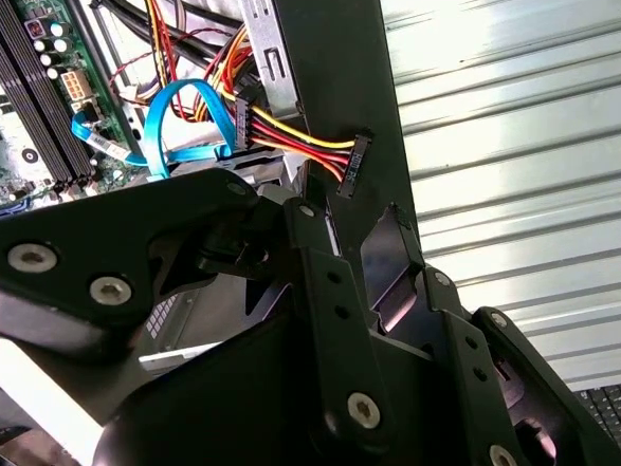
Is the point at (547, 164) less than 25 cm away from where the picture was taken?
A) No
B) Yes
A)
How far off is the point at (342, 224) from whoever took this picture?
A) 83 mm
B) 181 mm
B)
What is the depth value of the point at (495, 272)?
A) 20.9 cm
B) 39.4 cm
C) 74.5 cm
B)
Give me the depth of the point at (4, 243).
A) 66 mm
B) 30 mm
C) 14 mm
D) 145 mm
A)
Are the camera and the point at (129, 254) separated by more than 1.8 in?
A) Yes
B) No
A)
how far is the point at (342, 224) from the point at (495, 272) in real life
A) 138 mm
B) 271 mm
B)
